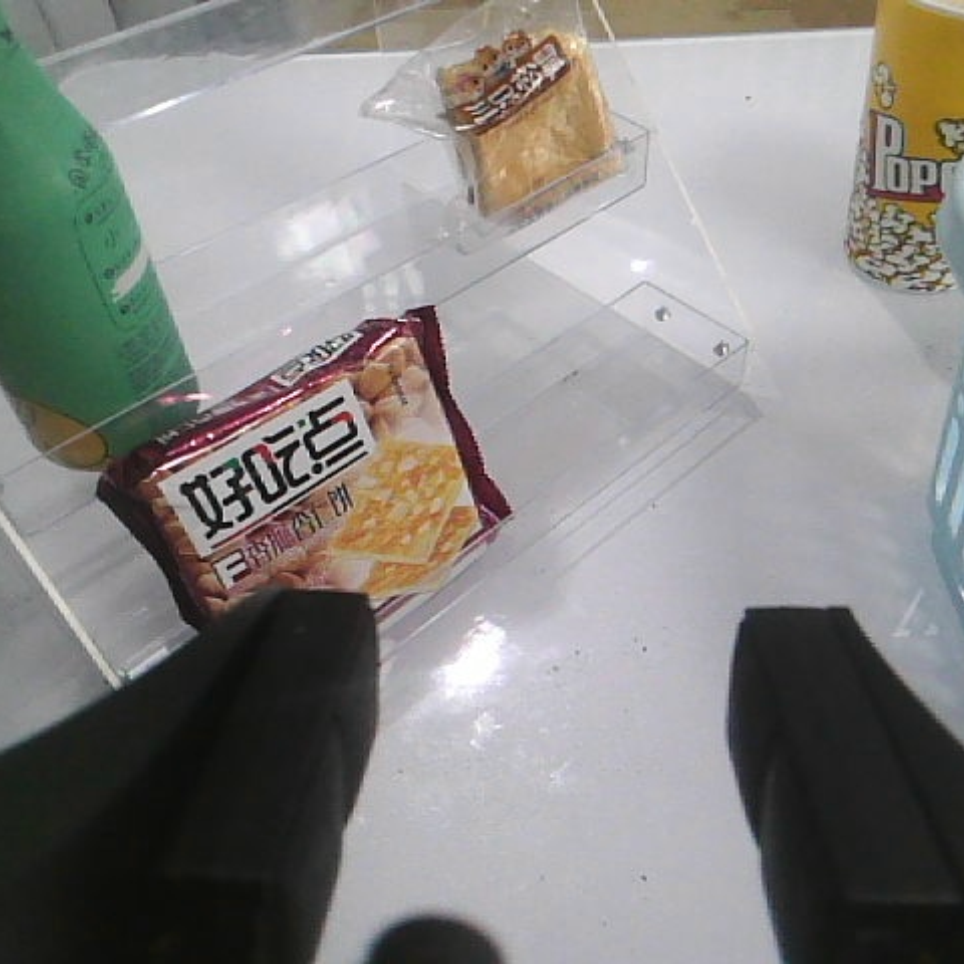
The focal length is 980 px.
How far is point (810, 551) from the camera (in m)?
0.479
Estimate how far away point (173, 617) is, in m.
0.458
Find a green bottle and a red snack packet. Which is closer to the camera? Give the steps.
Green bottle: pixel (33, 239), depth ≈ 31.2 cm
Red snack packet: pixel (336, 476), depth ≈ 39.2 cm
Depths: 31.2 < 39.2
Closer to the camera: green bottle
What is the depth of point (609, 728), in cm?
41.6
